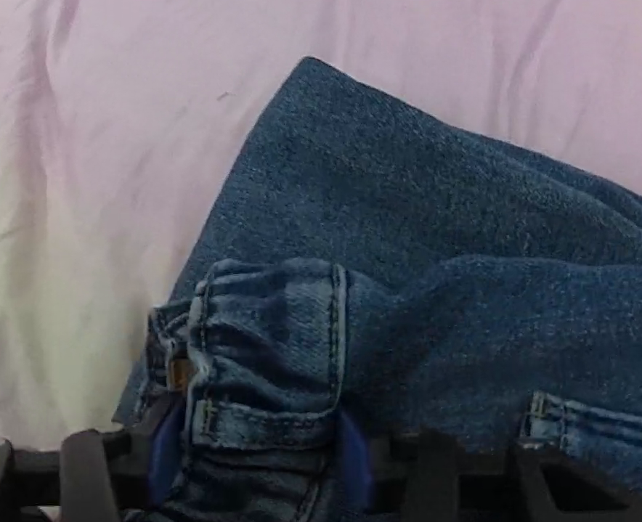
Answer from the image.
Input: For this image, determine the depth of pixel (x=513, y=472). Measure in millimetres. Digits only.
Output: 84
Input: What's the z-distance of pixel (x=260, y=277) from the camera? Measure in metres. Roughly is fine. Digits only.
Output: 0.15
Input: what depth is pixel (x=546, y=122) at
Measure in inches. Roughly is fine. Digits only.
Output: 9
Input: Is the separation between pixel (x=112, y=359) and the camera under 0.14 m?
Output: No.
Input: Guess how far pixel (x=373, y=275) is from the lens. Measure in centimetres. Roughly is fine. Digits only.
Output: 19
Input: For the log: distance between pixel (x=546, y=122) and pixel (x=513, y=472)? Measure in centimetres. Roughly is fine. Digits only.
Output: 19
